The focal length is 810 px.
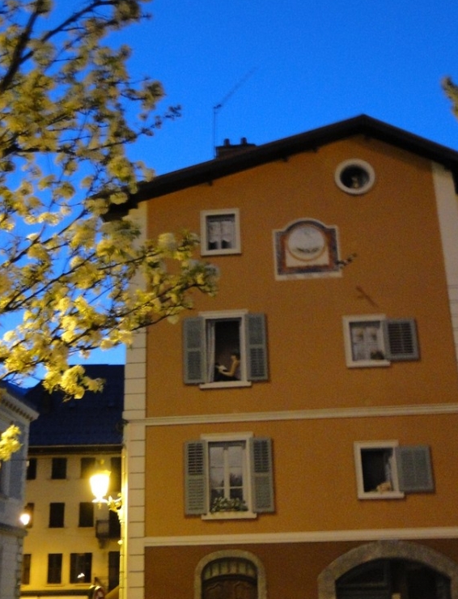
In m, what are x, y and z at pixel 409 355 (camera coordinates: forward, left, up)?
(18.65, -4.21, -1.31)

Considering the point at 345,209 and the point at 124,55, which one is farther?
the point at 345,209

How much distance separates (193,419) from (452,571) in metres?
6.56

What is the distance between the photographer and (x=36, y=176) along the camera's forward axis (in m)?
9.04

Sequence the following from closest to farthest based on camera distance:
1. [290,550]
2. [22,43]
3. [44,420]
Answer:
[22,43]
[290,550]
[44,420]

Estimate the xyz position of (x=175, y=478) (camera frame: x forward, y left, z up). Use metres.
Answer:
(18.21, 1.22, -4.07)

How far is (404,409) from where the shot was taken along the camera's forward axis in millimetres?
18216

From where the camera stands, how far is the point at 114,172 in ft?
29.2

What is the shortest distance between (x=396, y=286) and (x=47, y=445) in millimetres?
30862

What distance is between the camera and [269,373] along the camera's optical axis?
18832 millimetres

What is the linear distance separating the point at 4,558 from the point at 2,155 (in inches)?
970

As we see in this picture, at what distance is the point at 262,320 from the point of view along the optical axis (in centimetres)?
1923

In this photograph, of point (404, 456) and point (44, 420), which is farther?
point (44, 420)

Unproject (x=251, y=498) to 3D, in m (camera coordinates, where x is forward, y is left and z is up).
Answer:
(17.78, -0.49, -4.42)

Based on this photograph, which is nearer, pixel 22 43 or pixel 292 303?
pixel 22 43

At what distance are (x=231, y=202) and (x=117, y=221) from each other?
11658 millimetres

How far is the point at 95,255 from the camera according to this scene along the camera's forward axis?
9145mm

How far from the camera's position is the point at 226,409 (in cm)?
1862

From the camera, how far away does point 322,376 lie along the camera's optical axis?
1870cm

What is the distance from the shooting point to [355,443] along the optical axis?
1805cm

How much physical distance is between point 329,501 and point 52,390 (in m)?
9.66

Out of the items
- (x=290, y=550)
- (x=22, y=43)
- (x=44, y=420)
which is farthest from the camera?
(x=44, y=420)

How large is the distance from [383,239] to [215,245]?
421cm
